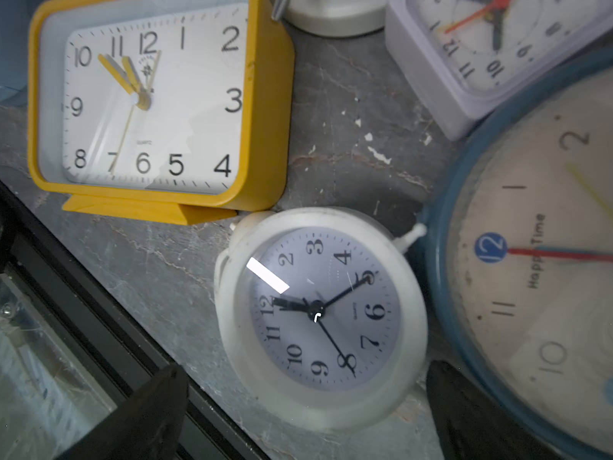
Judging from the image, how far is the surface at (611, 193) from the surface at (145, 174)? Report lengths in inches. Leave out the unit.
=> 7.7
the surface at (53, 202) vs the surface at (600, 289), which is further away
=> surface at (53, 202)
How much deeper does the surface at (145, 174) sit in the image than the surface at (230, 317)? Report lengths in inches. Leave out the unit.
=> 1.0
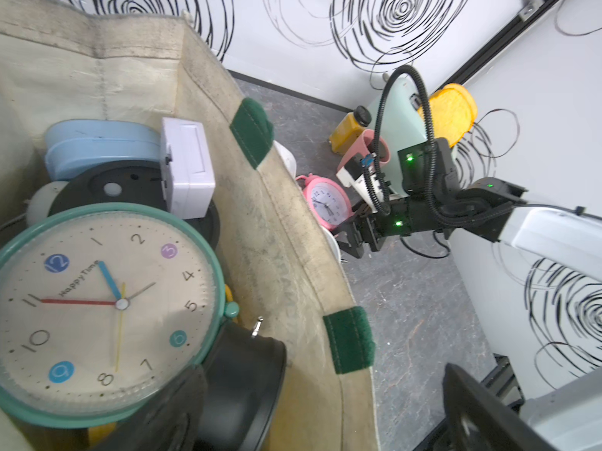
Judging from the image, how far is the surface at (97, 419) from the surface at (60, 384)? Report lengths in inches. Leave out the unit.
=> 1.1
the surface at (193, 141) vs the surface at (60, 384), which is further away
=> surface at (193, 141)
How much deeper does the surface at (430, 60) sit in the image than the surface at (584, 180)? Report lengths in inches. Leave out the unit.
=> 6.1
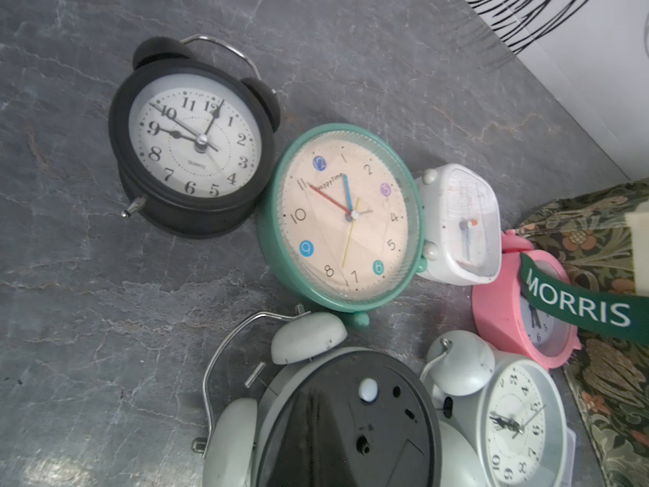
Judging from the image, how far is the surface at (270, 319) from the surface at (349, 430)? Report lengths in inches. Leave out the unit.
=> 3.1
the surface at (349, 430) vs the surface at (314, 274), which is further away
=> surface at (314, 274)
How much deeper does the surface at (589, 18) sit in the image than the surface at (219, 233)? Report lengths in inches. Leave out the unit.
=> 8.1
